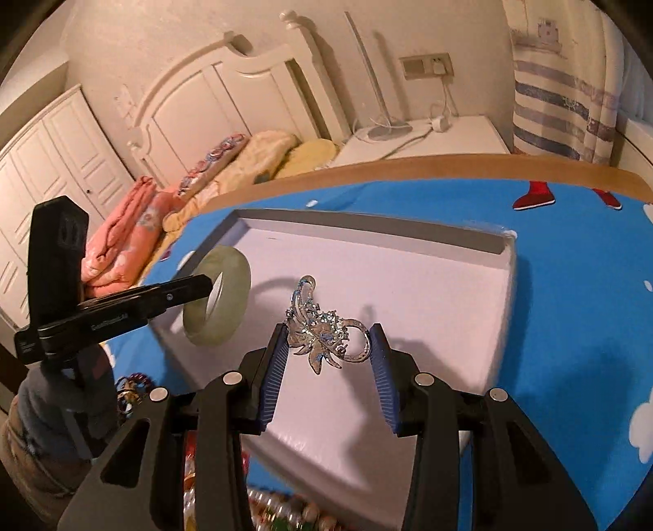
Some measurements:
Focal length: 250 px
Please tell me the depth of the point at [461, 169] as seen from the camera. A rough figure will do. -> About 23 cm.
Work out which of the point at [391, 478] and the point at [339, 281] is closer to the camera. -> The point at [391, 478].
what is distance of the point at [450, 328] to the camera
A rough figure will do. -> About 14 cm.
At what distance from the camera does the point at [152, 434] appear? A rough figure will do. -> About 4 cm.
